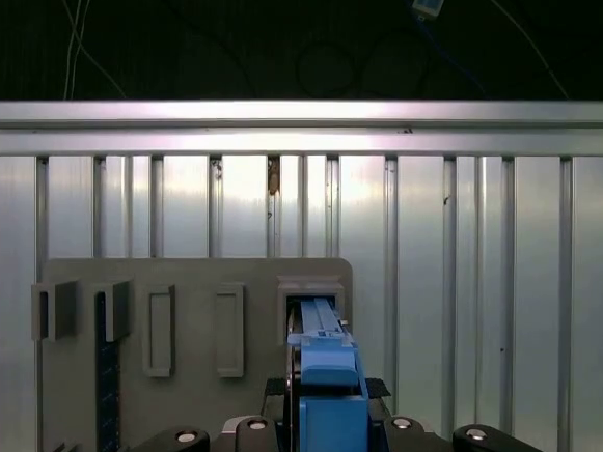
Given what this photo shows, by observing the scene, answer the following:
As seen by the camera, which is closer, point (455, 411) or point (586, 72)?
point (455, 411)

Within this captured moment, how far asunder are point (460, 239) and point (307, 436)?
0.20m

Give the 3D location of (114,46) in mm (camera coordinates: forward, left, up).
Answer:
(1130, 514, 495)

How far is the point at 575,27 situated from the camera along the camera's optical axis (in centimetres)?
112.7

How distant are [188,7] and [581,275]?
1.17 meters

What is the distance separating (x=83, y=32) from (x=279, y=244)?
1169 millimetres

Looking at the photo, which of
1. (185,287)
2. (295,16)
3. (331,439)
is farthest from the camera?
(295,16)

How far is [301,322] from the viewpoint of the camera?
0.20m

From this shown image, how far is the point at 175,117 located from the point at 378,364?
0.22 metres

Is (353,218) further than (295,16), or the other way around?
(295,16)

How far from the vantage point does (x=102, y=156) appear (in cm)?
28.4

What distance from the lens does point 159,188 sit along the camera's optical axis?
28.5 centimetres

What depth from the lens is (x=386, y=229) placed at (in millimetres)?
282

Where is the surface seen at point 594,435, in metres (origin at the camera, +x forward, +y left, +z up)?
(0.279, -0.201, -0.145)

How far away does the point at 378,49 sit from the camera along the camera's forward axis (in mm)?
1125

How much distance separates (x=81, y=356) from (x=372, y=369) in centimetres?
19.5

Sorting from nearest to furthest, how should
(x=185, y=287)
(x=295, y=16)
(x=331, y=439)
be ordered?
(x=331, y=439), (x=185, y=287), (x=295, y=16)

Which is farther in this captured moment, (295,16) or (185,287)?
(295,16)

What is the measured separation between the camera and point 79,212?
28.1 centimetres

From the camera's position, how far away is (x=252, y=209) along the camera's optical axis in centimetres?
28.1

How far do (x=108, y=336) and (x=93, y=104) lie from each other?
0.16m

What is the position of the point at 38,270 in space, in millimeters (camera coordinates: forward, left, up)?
(280, 182, -31)

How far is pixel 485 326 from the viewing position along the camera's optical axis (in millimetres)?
280
